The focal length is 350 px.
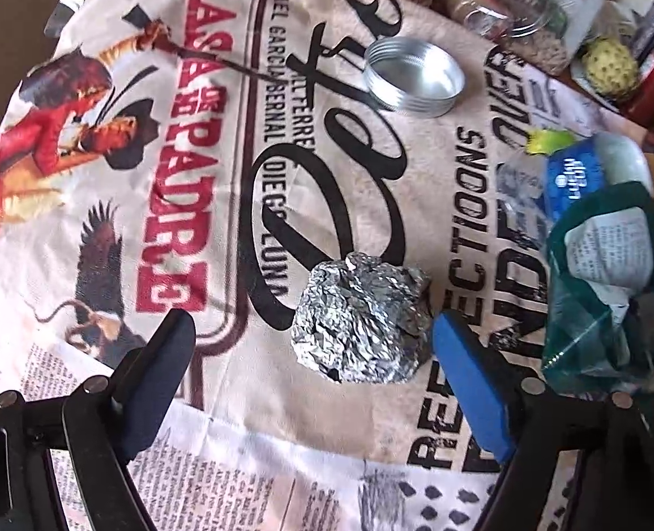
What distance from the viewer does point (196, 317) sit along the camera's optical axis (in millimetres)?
154

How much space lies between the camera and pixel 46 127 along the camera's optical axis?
17.2 centimetres

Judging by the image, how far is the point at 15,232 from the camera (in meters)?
0.152

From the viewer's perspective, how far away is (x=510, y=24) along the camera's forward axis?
0.738 feet

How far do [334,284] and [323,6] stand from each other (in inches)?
8.43

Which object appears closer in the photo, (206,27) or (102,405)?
(102,405)

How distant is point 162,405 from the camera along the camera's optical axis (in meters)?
0.082

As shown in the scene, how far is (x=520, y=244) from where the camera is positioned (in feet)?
0.600

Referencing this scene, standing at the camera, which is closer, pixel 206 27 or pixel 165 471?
pixel 165 471

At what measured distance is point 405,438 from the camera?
0.144m

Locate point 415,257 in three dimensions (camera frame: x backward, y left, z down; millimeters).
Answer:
(-175, -45, -3)

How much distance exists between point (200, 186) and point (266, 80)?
0.091 m

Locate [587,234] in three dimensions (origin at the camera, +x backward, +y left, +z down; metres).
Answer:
(-0.129, -0.122, -0.010)

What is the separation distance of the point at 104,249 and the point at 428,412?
18.2cm

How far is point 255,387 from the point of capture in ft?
0.479

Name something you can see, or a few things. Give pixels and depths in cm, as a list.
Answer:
- round metal lid [414, 75]: 21.5 cm
- printed tablecloth [222, 141]: 18.7 cm

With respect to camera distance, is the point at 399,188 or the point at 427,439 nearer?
the point at 427,439

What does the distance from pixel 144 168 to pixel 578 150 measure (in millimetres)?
249
